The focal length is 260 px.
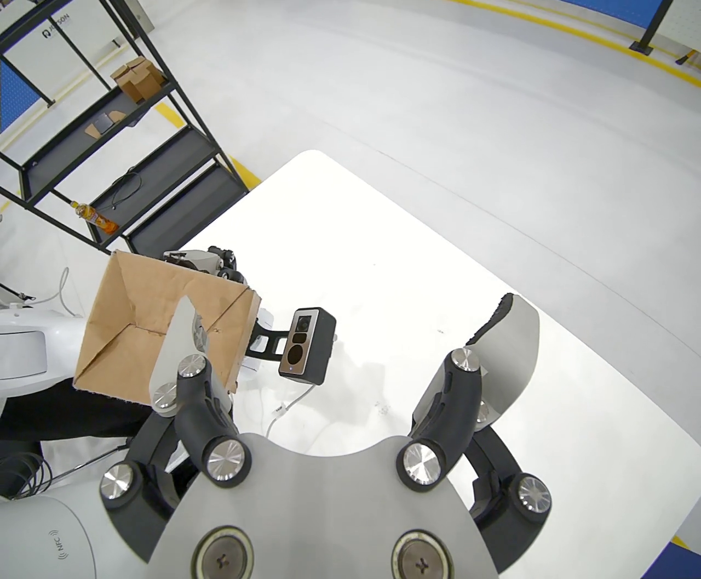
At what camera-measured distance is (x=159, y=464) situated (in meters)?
0.08

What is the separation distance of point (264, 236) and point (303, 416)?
397mm

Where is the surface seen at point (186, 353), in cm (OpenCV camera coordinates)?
(-5.2, 2.6, 9.2)

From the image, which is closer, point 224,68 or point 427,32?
point 427,32

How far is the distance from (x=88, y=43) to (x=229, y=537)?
4.78m

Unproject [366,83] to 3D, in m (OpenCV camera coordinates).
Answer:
(0.238, -1.420, 1.821)

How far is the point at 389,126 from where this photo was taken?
63.52 inches

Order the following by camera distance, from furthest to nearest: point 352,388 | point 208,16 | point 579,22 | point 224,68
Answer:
point 208,16 → point 224,68 → point 579,22 → point 352,388

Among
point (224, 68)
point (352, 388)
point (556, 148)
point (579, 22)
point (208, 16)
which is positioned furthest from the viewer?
point (208, 16)

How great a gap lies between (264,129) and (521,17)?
2187 millimetres

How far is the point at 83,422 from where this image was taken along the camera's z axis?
660mm

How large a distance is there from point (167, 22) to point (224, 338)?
4.97m

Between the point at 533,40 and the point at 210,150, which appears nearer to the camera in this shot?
the point at 210,150

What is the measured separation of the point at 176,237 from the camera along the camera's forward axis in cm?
139.6

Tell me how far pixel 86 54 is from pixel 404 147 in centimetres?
398.8

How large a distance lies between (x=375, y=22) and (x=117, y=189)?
2422 mm

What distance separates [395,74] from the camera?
179.7 centimetres

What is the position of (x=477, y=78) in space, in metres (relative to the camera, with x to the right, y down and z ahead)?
(0.958, -1.340, 1.620)

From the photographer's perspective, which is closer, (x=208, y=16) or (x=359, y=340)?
(x=359, y=340)

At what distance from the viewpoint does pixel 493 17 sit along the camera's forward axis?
6.046ft

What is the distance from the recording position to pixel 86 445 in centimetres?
118.0

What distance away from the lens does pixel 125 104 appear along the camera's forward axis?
43.89 inches

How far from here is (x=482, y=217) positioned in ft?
4.12
